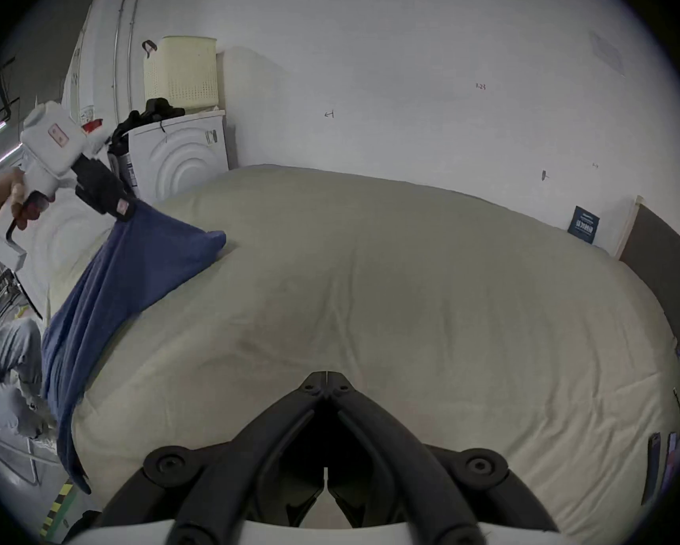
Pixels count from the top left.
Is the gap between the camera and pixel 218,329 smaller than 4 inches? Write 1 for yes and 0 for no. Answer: 0
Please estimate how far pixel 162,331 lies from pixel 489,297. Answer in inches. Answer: 18.6
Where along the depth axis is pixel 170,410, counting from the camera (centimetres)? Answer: 15.6
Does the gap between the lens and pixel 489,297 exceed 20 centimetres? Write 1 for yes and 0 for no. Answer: 1
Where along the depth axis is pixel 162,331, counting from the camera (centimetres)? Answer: 23.0
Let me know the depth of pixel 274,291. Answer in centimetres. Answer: 30.0
